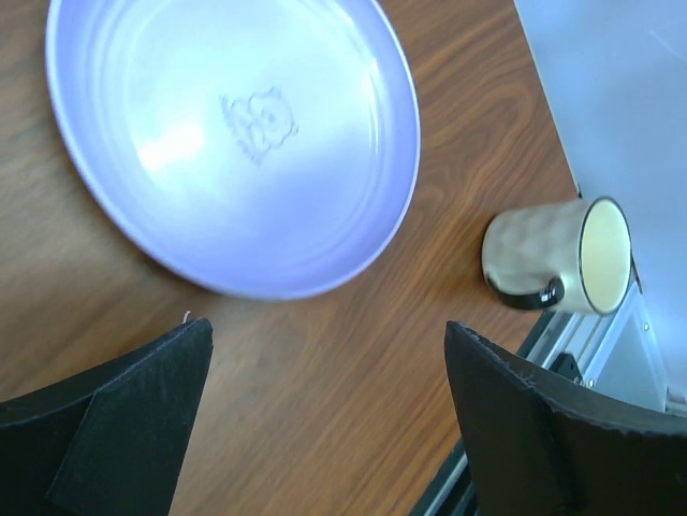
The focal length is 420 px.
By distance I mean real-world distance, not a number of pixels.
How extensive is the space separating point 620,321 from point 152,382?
1.858 feet

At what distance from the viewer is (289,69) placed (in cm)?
24.3

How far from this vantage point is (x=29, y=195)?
0.571 feet

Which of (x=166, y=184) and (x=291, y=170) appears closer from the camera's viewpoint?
(x=166, y=184)

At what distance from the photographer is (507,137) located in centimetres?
38.3

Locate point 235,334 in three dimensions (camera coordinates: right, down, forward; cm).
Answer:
(-6.3, 4.0, 22.8)

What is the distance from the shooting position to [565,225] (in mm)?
299

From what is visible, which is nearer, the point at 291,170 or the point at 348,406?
the point at 291,170

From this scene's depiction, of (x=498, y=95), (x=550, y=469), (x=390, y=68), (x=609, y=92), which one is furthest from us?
(x=609, y=92)

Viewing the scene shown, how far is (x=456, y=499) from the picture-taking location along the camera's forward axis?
33.2 centimetres

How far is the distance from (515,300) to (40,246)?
0.908ft

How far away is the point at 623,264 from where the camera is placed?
333 mm

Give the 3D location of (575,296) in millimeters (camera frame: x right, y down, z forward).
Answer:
(159, 24, 293)

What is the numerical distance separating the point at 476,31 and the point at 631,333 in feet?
1.390

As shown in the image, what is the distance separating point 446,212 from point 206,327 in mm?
234

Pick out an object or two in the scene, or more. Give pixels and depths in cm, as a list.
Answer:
- lilac plate (231, 141): 22.2 cm
- countertop (462, 161): 34.4 cm

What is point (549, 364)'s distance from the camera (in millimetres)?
422

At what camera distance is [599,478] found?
60mm
